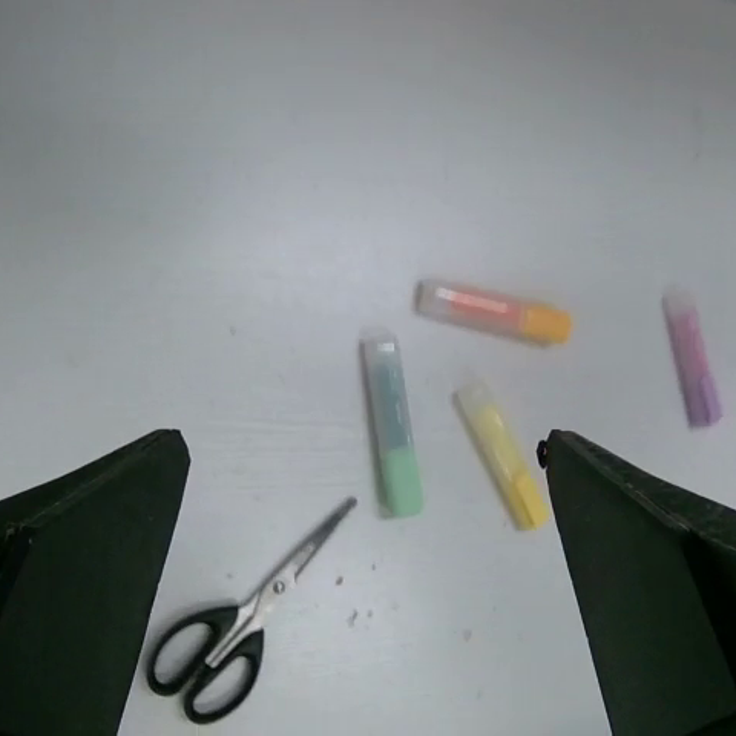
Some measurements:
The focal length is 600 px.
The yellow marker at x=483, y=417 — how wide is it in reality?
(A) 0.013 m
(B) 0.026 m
B
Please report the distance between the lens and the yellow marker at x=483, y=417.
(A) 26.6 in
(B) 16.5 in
B
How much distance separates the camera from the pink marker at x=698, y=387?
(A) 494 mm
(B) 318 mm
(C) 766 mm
A
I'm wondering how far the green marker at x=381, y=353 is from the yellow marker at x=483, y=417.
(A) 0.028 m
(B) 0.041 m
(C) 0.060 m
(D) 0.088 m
D
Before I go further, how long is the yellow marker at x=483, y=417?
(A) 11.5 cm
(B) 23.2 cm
A
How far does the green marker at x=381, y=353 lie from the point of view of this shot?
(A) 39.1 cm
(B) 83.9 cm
A
